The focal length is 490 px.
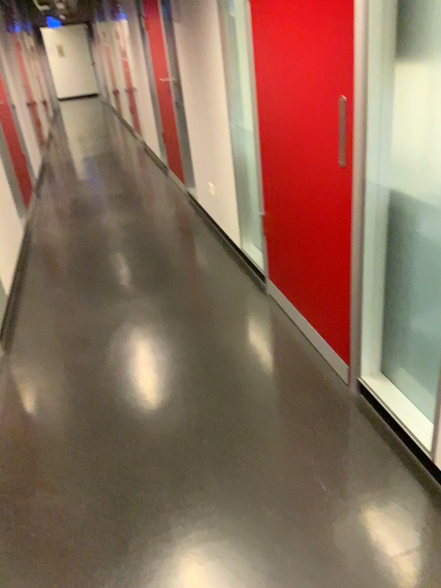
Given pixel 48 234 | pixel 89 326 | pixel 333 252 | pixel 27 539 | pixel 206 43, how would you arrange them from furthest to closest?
pixel 48 234, pixel 206 43, pixel 89 326, pixel 333 252, pixel 27 539

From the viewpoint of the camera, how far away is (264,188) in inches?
102

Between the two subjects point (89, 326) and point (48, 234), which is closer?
point (89, 326)

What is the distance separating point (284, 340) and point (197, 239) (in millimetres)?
1627

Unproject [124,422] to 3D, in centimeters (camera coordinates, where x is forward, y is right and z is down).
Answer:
(203, -39, 56)

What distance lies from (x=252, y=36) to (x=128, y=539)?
7.21 feet

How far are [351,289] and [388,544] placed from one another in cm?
85

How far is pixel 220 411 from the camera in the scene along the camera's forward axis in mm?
2037

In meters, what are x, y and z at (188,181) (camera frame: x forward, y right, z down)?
(4.83, -0.31, -1.04)

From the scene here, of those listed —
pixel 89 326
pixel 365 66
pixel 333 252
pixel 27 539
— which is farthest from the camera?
pixel 89 326

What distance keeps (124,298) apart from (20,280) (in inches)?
28.7

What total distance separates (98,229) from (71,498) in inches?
115

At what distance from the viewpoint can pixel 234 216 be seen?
3432 millimetres

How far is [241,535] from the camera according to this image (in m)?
1.51

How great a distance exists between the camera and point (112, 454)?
1864 millimetres

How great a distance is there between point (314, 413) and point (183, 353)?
30.1 inches

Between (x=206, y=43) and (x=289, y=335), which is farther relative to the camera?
(x=206, y=43)

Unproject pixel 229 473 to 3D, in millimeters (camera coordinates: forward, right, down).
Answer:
(1728, 36, 652)

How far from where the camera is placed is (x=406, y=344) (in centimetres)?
178

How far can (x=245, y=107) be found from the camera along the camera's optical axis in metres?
2.76

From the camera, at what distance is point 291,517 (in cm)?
155

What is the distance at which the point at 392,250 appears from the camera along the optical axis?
1733mm

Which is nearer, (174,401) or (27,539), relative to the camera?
(27,539)
